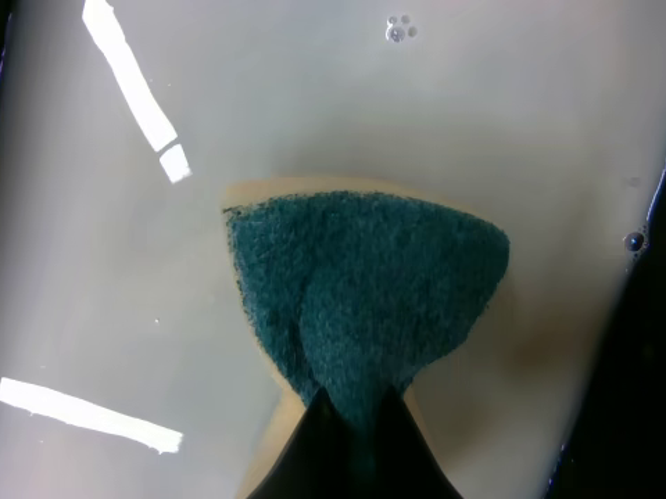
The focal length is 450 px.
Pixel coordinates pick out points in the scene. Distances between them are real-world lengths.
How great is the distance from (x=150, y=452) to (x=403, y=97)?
0.119 meters

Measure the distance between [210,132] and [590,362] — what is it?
12.4 cm

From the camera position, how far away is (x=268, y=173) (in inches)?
4.67

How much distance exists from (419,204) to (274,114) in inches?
1.78

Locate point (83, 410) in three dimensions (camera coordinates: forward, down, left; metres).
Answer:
(0.126, 0.044, 0.067)

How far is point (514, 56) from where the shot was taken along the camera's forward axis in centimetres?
11.5

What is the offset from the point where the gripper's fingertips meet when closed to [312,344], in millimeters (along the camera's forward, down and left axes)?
(2, -14, 9)

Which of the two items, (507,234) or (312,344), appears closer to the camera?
(312,344)

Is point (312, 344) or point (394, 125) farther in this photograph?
point (394, 125)

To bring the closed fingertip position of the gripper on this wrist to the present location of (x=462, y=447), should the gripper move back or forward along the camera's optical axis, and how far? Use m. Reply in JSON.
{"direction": "forward", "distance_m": 0.035}

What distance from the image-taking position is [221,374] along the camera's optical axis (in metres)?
0.126

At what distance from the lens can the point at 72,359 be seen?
4.87 inches

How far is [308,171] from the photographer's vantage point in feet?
0.389

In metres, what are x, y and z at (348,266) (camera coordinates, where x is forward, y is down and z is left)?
(0.098, 0.004, -0.004)

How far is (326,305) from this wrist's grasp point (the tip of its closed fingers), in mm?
23

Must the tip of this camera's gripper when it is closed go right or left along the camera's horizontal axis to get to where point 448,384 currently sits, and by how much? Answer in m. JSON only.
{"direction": "right", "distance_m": 0.028}

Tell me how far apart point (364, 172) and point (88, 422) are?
3.98 inches

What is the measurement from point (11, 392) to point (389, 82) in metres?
0.129

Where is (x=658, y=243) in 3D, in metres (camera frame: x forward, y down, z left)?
(0.115, -0.002, -0.088)

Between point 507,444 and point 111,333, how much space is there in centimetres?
11.6

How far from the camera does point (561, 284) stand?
0.123 meters

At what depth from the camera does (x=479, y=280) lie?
105mm

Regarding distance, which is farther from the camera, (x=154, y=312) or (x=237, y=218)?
(x=154, y=312)

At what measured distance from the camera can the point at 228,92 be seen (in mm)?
116

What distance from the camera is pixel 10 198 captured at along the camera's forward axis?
0.385 feet
